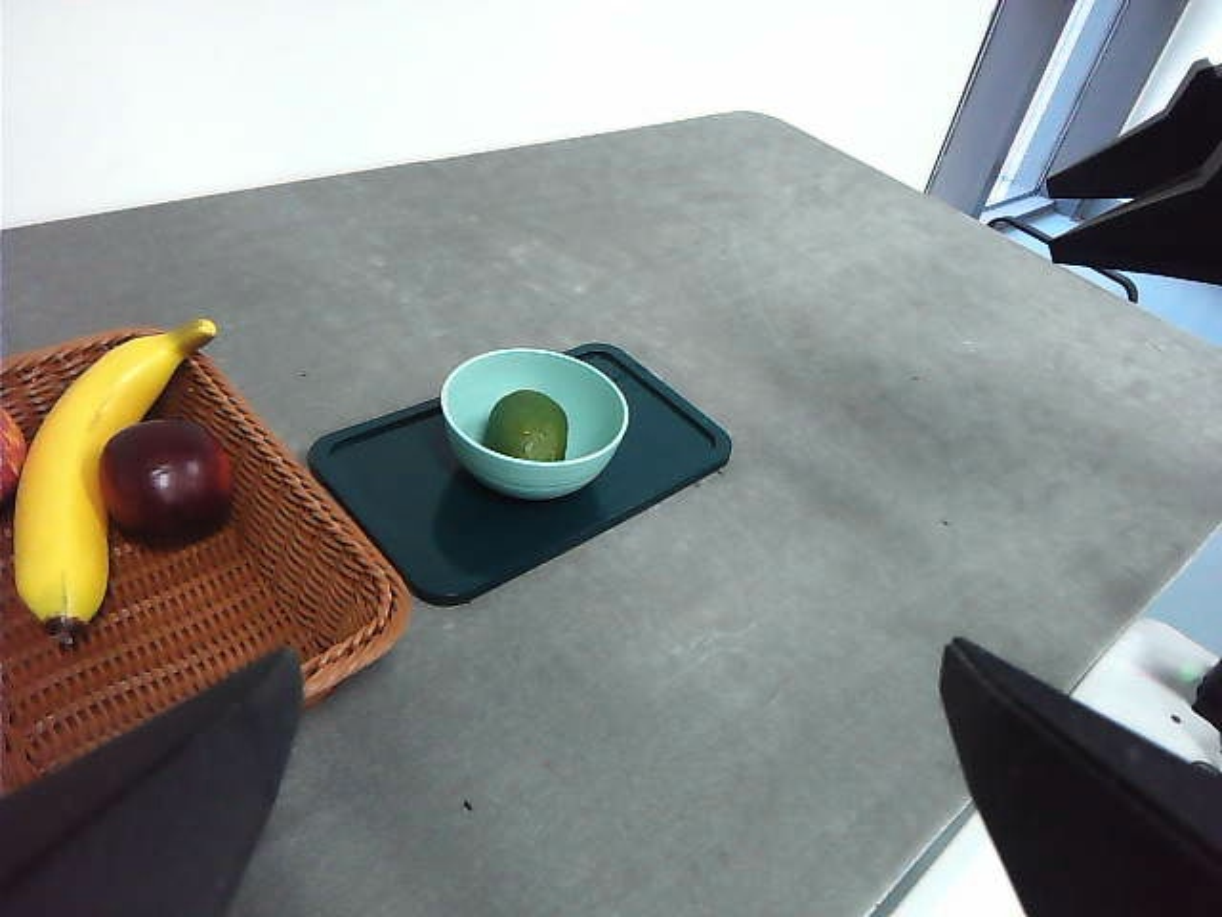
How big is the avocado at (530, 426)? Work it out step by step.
Real size ≈ 5.2 cm
Endpoints: (487, 426), (566, 426)
Size in the image = 566 - 487 = 79 px
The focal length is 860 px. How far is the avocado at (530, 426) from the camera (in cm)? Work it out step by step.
Distance from the camera = focal length · real size / size in the image = 860 · 5.2 / 79 = 56.6 cm
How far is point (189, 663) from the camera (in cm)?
43.4
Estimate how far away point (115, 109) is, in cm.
71.4
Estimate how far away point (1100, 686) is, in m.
0.538
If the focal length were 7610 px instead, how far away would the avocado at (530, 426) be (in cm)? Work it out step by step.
Distance from the camera = focal length · real size / size in the image = 7610 · 5.2 / 79 = 500.9 cm
